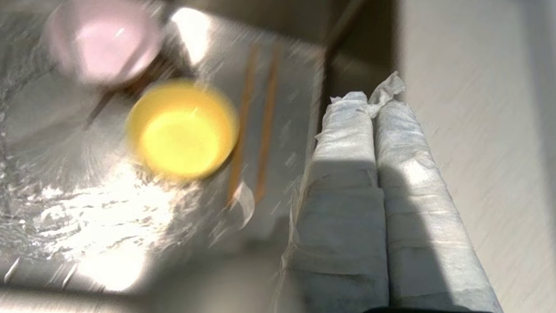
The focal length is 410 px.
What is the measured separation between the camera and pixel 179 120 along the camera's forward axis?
550 millimetres

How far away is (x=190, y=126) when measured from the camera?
1.810 feet

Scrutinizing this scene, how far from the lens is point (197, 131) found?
0.55m

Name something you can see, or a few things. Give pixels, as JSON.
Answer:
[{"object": "pink bowl", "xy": [103, 37]}, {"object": "counter", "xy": [468, 158]}]

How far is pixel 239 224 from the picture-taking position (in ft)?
1.72

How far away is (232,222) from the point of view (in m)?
0.52

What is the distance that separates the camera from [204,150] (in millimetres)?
546

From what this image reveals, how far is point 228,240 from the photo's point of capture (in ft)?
1.69
